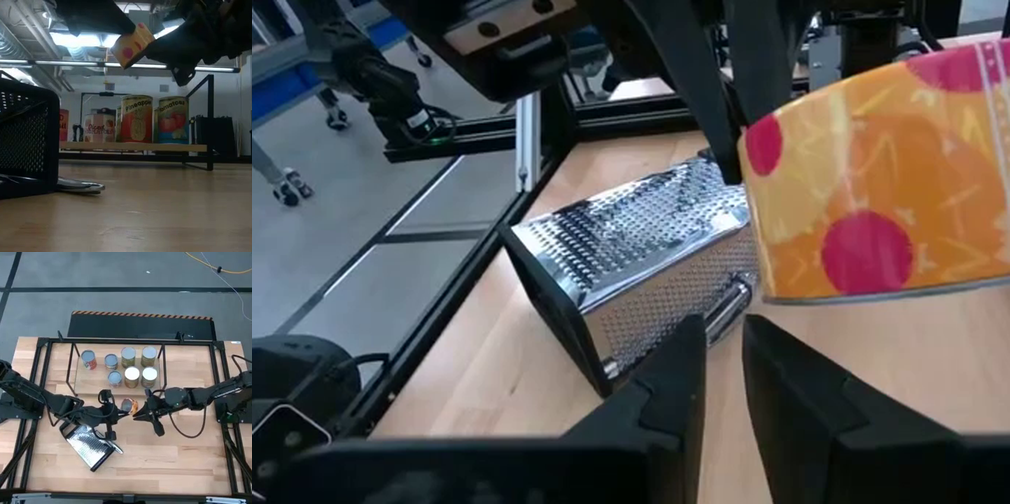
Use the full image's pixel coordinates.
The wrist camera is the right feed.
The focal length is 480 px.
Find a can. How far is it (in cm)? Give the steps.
Pixel: (923, 171)
Edges: (911, 59), (950, 288)
Size in the image = sqrt((950 - 911)^2 + (288 - 59)^2) = 232 px
Actual size ≈ 3.3 cm
Distance = focal length * actual size / size in the image = 480 * 3.3 / 232 = 6.8 cm
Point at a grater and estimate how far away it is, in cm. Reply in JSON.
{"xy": [643, 260], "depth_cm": 28.8}
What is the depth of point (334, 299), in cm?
176.7
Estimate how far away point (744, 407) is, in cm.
27.4
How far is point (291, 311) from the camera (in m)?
1.753
